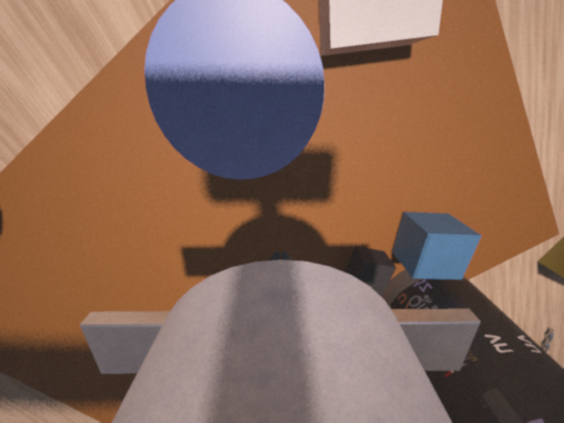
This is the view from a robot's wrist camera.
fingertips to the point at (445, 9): right 8.2 centimetres, up 11.4 centimetres, forward 4.4 centimetres
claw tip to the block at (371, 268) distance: 7.0 centimetres
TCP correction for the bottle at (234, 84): left 0.8 centimetres, up 7.6 centimetres
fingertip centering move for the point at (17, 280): left 18.9 centimetres, down 4.5 centimetres
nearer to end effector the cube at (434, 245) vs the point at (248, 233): the point at (248, 233)
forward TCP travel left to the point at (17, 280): 3.8 centimetres
